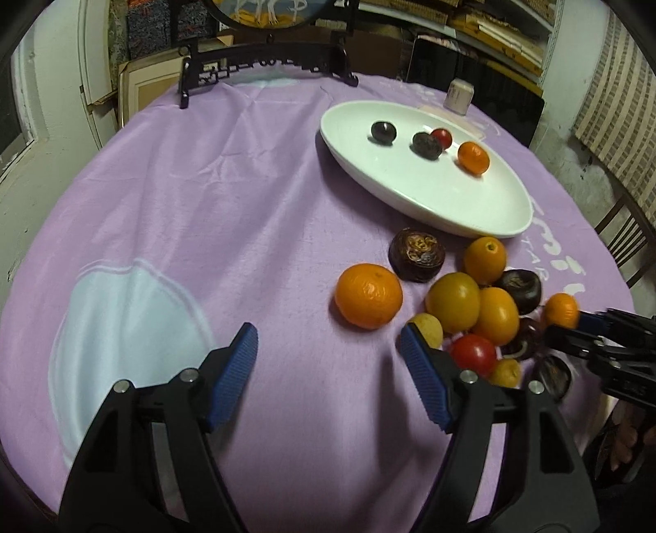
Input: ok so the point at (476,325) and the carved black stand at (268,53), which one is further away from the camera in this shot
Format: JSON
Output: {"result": "carved black stand at (268,53)"}
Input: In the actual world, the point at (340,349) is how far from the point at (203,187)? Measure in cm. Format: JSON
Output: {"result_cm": 17}
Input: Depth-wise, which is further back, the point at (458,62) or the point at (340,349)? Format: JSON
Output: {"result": "point at (458,62)"}
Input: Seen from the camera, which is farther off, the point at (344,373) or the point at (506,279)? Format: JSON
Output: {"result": "point at (506,279)"}
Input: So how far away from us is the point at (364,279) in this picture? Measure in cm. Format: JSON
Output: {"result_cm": 13}
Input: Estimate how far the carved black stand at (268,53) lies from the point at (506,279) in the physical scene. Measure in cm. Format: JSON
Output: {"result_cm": 57}
